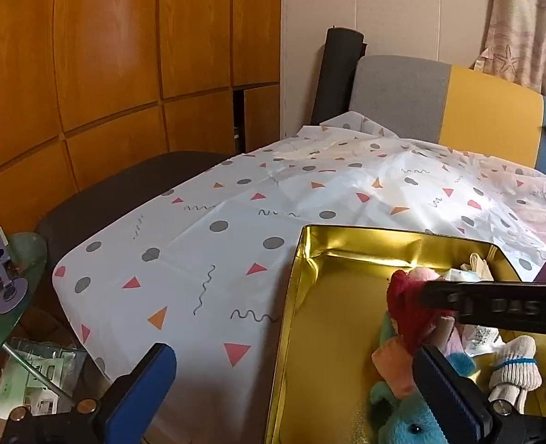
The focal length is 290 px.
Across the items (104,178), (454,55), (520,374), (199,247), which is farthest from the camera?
(454,55)

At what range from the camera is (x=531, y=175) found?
66.8 centimetres

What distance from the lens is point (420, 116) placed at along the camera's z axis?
91.3 centimetres

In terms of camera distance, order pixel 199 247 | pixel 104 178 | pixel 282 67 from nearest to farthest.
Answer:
1. pixel 199 247
2. pixel 104 178
3. pixel 282 67

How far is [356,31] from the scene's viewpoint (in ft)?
3.472

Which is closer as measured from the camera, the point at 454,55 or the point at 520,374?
the point at 520,374

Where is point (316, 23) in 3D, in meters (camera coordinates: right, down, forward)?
(0.201, -1.050, 1.218)

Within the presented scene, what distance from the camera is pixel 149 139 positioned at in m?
0.940

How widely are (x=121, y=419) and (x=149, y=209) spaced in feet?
1.738

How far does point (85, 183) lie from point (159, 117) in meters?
0.358

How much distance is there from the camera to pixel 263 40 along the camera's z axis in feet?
4.135

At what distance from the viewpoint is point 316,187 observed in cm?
54.5

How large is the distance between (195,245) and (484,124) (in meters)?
1.014

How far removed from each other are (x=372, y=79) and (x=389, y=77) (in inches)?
2.69

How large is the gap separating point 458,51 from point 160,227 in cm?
133.3

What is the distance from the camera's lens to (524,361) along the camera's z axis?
158 mm

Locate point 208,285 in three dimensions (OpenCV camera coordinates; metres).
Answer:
(-0.081, 0.078, 0.343)

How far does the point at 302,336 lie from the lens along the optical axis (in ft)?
0.892

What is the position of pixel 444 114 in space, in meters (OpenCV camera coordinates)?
(0.610, -0.418, 0.856)

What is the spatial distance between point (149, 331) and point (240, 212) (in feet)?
0.885

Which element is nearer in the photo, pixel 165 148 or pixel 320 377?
pixel 320 377

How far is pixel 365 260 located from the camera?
367 mm
